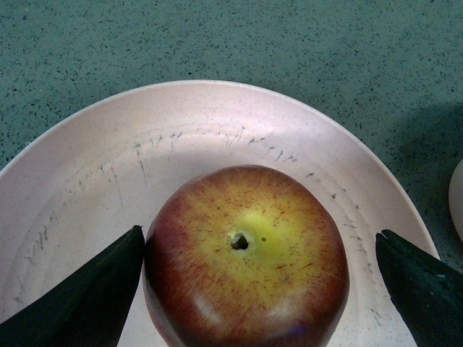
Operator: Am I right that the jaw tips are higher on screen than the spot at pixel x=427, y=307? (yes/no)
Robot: yes
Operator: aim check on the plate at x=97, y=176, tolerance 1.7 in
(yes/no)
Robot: no
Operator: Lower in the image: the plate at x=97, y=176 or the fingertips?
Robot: the fingertips
